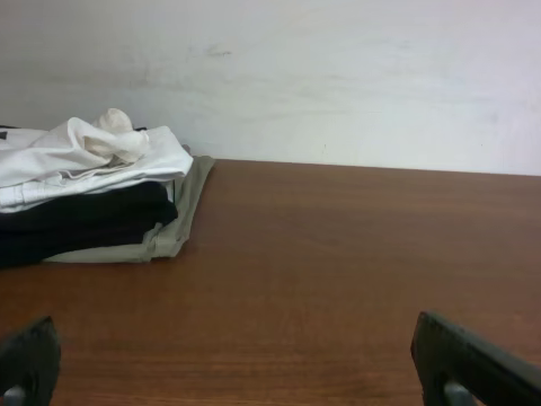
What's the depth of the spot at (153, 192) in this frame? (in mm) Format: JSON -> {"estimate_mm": 374}
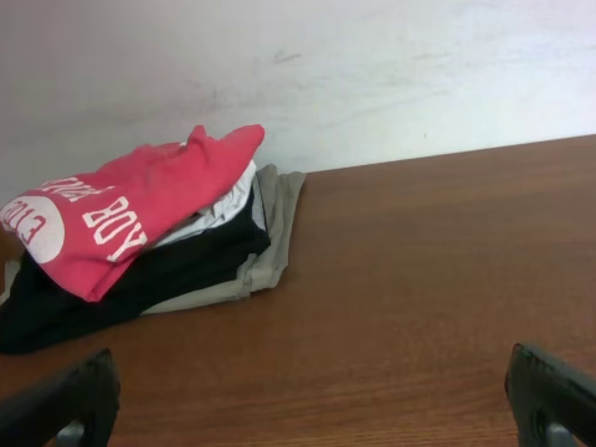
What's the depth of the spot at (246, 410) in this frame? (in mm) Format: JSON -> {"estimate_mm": 291}
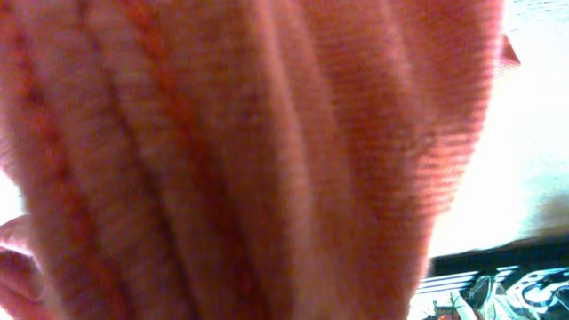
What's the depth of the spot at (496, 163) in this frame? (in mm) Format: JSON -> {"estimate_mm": 218}
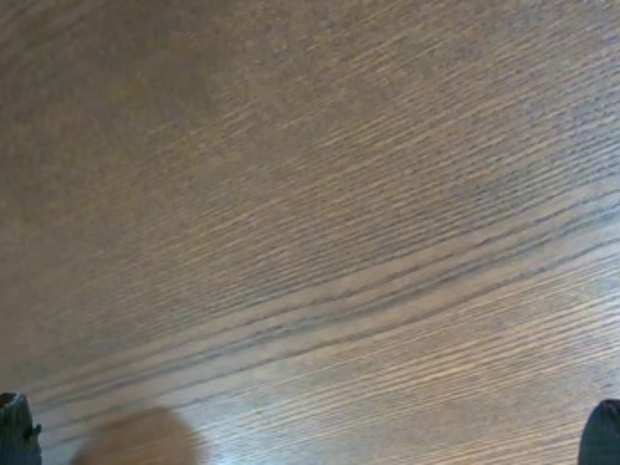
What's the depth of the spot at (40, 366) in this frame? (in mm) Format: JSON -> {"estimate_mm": 298}
